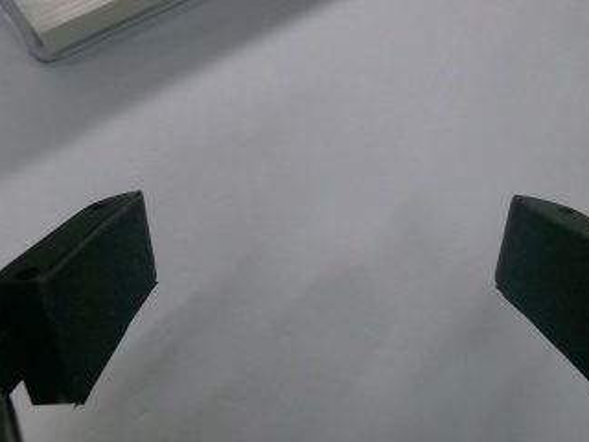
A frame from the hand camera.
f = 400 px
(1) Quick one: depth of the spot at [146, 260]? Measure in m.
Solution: 0.093
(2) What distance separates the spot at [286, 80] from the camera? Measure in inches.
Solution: 6.6
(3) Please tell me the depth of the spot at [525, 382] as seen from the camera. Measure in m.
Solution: 0.116
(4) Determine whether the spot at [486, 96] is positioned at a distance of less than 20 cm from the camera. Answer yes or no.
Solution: yes
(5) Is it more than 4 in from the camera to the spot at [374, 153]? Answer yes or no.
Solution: yes
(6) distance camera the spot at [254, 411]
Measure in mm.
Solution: 111
